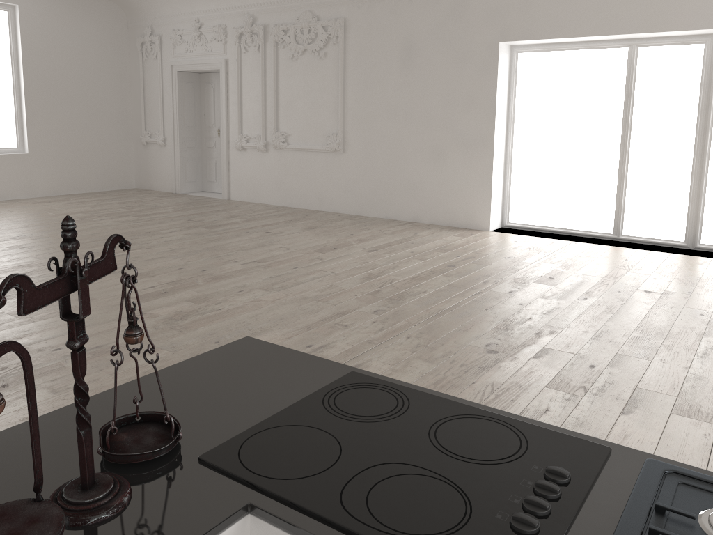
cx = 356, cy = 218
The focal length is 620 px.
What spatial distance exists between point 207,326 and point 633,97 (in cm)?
614

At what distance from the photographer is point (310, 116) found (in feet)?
33.8

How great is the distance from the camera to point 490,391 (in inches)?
139

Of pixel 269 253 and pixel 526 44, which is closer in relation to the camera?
pixel 269 253

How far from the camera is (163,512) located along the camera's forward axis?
100 centimetres

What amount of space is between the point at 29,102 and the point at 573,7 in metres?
9.41

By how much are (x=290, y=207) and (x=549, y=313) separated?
6.47m

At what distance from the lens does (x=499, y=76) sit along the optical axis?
8.43 metres

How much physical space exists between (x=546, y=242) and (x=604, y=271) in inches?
61.5

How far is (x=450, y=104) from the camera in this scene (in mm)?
8819

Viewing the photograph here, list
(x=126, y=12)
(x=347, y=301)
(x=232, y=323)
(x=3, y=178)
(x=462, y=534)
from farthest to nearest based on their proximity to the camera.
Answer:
(x=126, y=12) > (x=3, y=178) > (x=347, y=301) > (x=232, y=323) > (x=462, y=534)

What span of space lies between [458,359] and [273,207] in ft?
23.2

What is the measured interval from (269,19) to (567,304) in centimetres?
750

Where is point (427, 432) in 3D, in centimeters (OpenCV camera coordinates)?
(14, 44, 126)

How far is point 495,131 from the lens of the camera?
27.9ft

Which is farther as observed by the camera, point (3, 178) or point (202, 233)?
point (3, 178)

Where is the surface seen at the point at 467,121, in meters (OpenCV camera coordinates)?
(1.57, -1.37, 8.71)

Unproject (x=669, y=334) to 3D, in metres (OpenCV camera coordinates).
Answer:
(2.30, 0.86, 4.53)

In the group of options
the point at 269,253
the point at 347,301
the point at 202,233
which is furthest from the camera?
the point at 202,233

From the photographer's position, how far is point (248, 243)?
7594mm

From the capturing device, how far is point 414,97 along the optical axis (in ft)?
30.0

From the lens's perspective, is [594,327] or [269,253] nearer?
[594,327]

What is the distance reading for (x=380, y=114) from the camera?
9.52 meters
